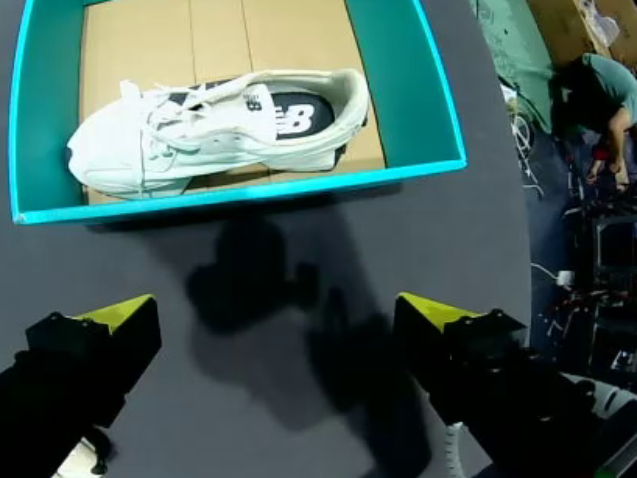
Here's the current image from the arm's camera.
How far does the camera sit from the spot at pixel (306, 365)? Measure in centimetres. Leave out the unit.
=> 37.6
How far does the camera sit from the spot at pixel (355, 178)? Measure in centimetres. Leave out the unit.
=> 23.0
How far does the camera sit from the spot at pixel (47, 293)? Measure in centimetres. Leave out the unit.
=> 28.3
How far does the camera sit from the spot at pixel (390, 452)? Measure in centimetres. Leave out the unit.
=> 42.3
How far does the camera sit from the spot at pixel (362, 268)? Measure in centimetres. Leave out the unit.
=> 39.0
